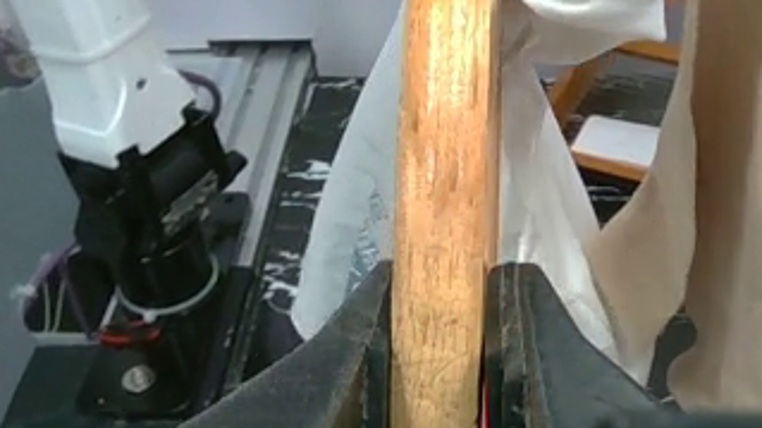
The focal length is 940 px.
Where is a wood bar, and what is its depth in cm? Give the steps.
Location: (447, 115)
Opposite edges: (392, 302), (483, 305)
Size in the image = √((483 - 392)² + (305 - 302)²) = 91 px
Physical size ≈ 1.1 cm
Distance from the camera = focal length × physical size / size in the image = 940 × 1.1 / 91 = 11.4 cm
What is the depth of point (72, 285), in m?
0.626
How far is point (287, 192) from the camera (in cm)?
71.7
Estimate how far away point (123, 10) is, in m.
0.485
